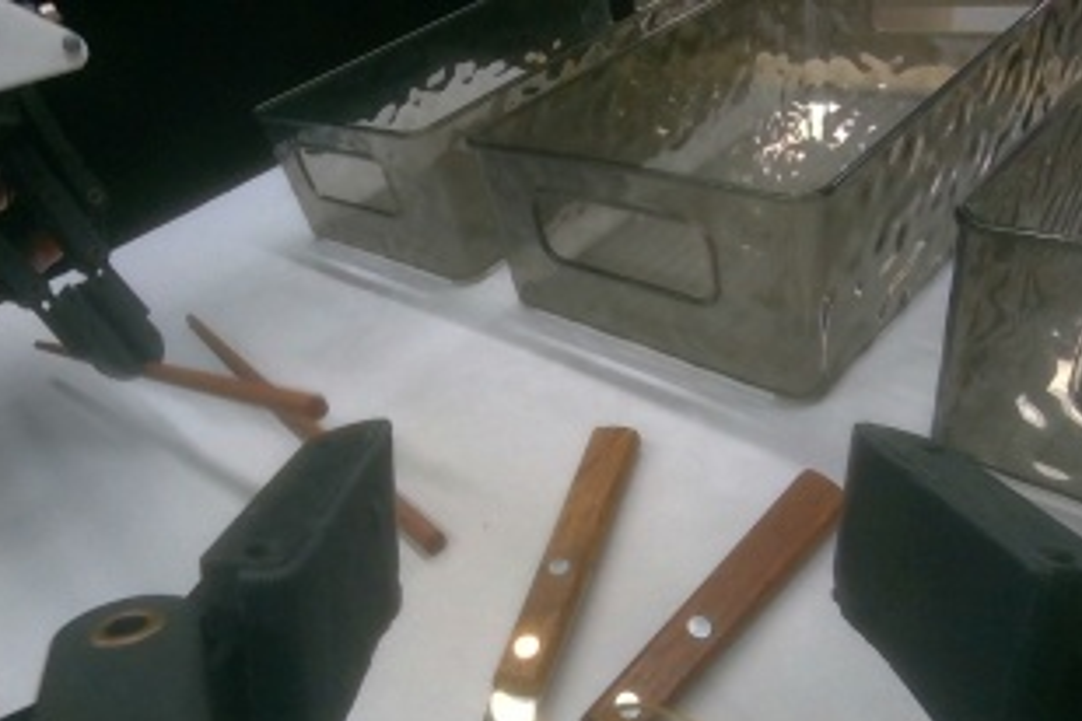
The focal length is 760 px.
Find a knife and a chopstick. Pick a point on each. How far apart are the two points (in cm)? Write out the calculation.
Knife: at (723, 617), depth ≈ 19.1 cm
Chopstick: at (428, 537), depth ≈ 24.2 cm
Difference across the image ≈ 8.3 cm
Depth difference = 24.2 − 19.1 = 5.1 cm
Distance = √(difference across the image² + depth difference²) = √(8.3² + 5.1²) = 9.7 cm
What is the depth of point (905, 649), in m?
0.088
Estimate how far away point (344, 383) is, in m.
0.329
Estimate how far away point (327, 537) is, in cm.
7.2
